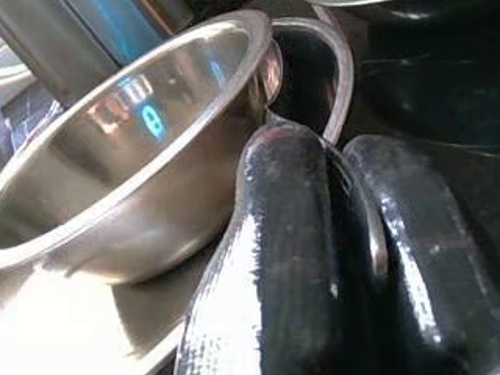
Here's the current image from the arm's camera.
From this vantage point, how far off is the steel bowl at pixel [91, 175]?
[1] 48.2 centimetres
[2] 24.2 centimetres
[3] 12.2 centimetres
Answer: [2]
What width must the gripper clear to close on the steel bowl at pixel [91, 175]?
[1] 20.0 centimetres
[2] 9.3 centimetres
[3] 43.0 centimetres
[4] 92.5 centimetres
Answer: [2]
